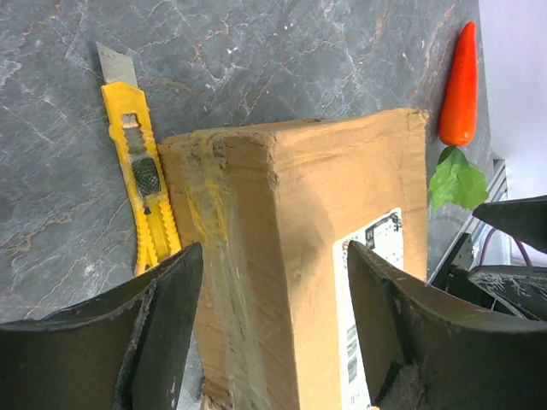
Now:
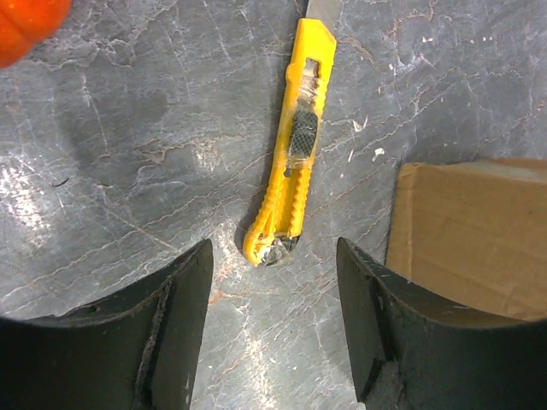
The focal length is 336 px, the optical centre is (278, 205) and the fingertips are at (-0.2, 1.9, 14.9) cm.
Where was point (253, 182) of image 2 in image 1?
[123, 228]
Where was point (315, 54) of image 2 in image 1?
[128, 109]
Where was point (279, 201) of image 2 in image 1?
[150, 235]
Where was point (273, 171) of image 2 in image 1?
[135, 214]
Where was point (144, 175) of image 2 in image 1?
[19, 265]
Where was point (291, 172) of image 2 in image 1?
[150, 209]
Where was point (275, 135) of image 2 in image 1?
[124, 185]
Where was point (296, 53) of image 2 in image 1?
[110, 115]
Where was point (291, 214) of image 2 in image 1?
[167, 240]
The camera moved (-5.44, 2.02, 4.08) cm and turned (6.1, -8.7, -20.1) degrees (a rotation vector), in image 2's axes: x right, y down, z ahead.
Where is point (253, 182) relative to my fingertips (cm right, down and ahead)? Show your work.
Match in image 1: (123, 228)
Lens distortion: small
Corrected for the turn = (123, 228) rotated by (-6.1, 8.7, 20.1) degrees = (175, 218)
Parallax in x = 175 - 253 = -78 px
Pixels from centre = 175 - 278 = -103 px
Depth = (focal length * move right - pixels from centre * move ahead) / parallax = (336 * (-5.44) - (-103) * 4.08) / (-78) = (-1827.84 - (-420.24)) / (-78) = -1407.6 / (-78) = 18.0 cm
Right of the camera = (x - centre x) * depth / focal length = (253 - 278) * 18.0 / 336 = -1.3 cm
Down from the camera = (y - centre y) * depth / focal length = (182 - 205) * 18.0 / 336 = -1.2 cm
From the fingertips = (right, down, depth) - fingertips = (-1.3, -1.2, 18.0) - (-0.2, 1.9, 14.9) = (-1.1, -3.1, 3.1) cm
Between the fingers? no
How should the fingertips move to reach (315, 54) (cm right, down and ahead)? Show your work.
Match in image 1: (128, 109)
Lens distortion: small
Corrected for the turn = (128, 109) rotated by (-6.1, 8.7, 20.1) degrees = (220, 116)
Parallax in x = 220 - 315 = -95 px
Pixels from centre = 220 - 278 = -58 px
Depth = (focal length * move right - pixels from centre * move ahead) / parallax = (336 * (-5.44) - (-58) * 4.08) / (-95) = (-1827.84 - (-236.64)) / (-95) = -1591.2 / (-95) = 16.7 cm
Right of the camera = (x - centre x) * depth / focal length = (315 - 278) * 16.7 / 336 = 1.8 cm
Down from the camera = (y - centre y) * depth / focal length = (54 - 205) * 16.7 / 336 = -7.5 cm
From the fingertips = (right, down, depth) - fingertips = (1.8, -7.5, 16.7) - (-0.2, 1.9, 14.9) = (2.0, -9.4, 1.8) cm
Between the fingers? no
